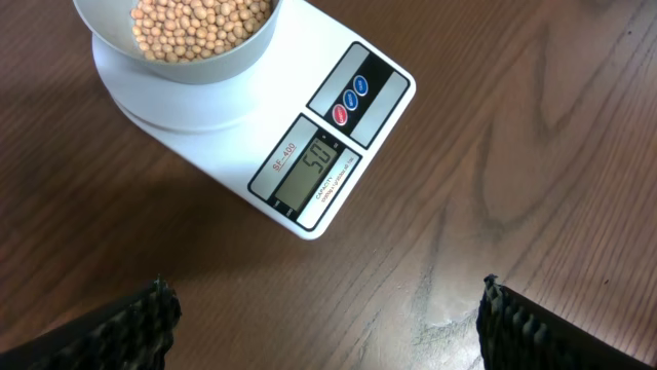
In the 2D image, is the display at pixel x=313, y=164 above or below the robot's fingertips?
The display at pixel x=313, y=164 appears above the robot's fingertips in the 2D image.
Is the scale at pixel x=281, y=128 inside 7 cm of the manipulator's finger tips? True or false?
false
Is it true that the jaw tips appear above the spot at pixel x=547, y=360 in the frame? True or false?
True.
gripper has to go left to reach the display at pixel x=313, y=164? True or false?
true
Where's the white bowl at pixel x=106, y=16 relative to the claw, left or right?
Left, that's it.
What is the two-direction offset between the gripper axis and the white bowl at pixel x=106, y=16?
Move the gripper 5.1 in left and 3.0 in up.
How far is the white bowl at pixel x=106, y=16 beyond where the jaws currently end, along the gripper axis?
Around 5.5 in to go.
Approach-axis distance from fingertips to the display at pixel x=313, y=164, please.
Something like 5.9 in.
